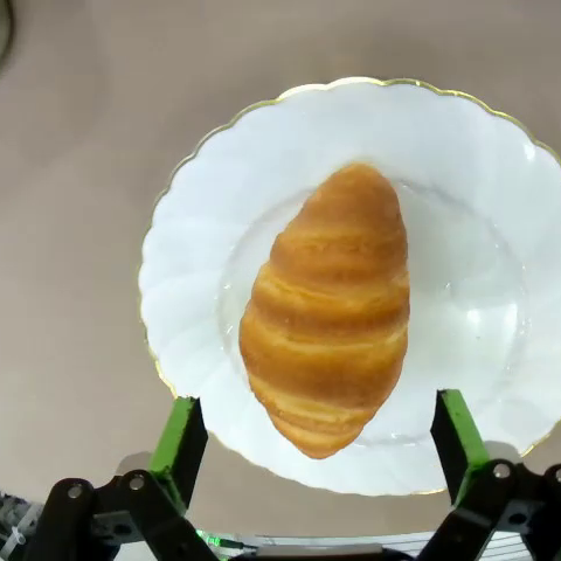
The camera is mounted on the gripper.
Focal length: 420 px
- If the image is split into two equal columns numbered 0 and 1 from the left, which holds the plate near [510, 265], column 0 or column 1?
= column 1
- If a gripper is opened to exactly fit the croissant and then used on the plate near [510, 265], would the opening be too wide or too narrow?
= too narrow
- If the croissant were laid flat and centered on top of the plate near [510, 265], would it overhang the edges?
= no
